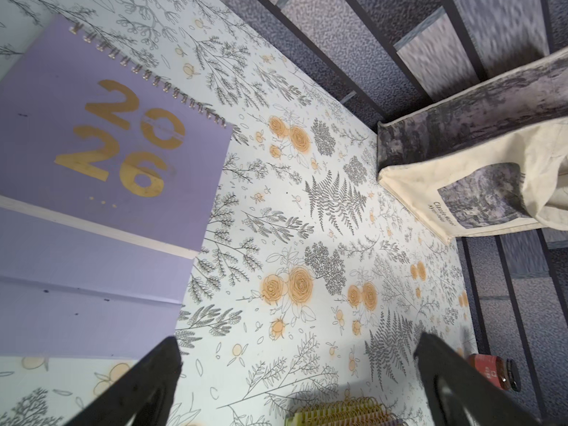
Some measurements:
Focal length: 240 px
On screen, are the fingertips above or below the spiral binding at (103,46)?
below
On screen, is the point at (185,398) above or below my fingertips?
below
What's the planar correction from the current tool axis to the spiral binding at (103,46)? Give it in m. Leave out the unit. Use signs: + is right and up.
(-0.163, 0.108)
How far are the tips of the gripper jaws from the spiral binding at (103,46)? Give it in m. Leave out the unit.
0.265
